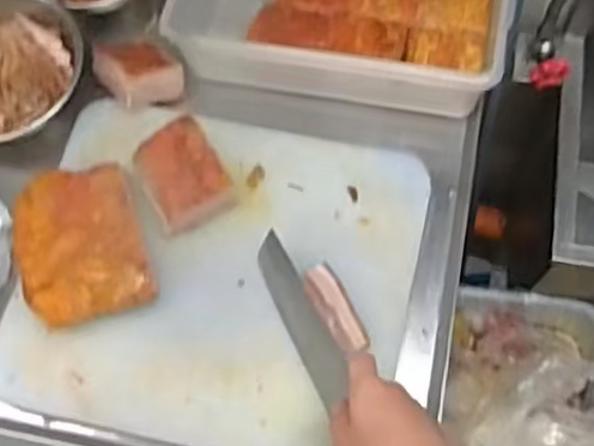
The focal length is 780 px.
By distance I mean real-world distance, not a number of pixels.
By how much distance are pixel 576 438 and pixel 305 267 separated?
0.502 metres

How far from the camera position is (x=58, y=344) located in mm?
760

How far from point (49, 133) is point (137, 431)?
1.249 ft

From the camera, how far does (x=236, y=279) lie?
2.570 feet

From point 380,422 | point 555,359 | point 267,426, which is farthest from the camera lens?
point 555,359

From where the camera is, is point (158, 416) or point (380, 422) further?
point (158, 416)

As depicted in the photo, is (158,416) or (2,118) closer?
(158,416)

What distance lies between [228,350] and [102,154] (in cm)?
25.4

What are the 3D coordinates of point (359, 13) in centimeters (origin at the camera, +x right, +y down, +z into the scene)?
(7.0, -23.3, 87.3)

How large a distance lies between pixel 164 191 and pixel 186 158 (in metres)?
0.040

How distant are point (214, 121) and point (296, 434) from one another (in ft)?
1.137

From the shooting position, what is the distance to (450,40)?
851 millimetres

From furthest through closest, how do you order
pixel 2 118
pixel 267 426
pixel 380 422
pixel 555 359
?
pixel 555 359, pixel 2 118, pixel 267 426, pixel 380 422

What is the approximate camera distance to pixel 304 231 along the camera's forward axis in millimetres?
804

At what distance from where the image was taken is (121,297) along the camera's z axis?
752mm

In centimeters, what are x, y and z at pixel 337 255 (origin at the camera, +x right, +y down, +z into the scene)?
(4.0, 3.3, 78.7)

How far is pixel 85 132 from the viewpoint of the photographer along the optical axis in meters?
0.860

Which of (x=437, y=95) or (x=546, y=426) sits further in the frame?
(x=546, y=426)

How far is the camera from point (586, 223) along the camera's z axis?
1.394m

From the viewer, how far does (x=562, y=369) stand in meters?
1.009

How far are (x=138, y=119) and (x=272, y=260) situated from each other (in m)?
0.226

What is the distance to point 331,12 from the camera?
0.874 m

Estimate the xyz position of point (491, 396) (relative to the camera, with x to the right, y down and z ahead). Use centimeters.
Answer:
(26.3, 23.4, 105.9)
